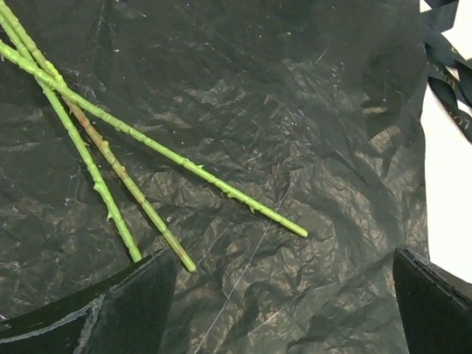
Q: With pixel x growing to the right, is the black ribbon seen at (453, 89)'s x-coordinate larger or smaller than the gripper's in the camera image?
A: Larger
Q: Which image direction, right or left, takes a centred tool away from the black ribbon seen at (453, 89)?
A: Left
